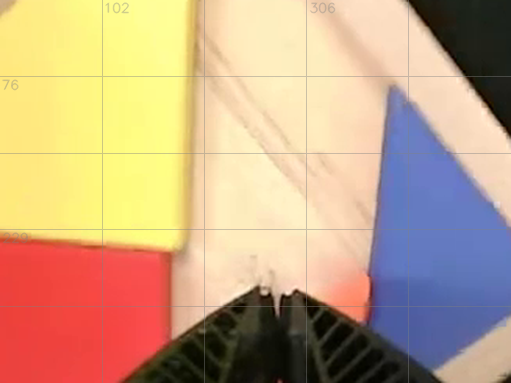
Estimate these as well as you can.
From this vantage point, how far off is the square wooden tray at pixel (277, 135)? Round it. 13 cm
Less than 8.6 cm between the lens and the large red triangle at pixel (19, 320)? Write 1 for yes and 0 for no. 0
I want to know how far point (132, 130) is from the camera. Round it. 12 cm
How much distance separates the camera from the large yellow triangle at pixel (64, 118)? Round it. 13 cm
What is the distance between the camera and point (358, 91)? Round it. 12 cm
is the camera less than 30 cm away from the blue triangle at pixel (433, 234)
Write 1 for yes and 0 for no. 1
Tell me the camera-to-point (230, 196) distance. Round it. 13 cm
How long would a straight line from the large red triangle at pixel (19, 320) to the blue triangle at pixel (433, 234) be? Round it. 8 cm
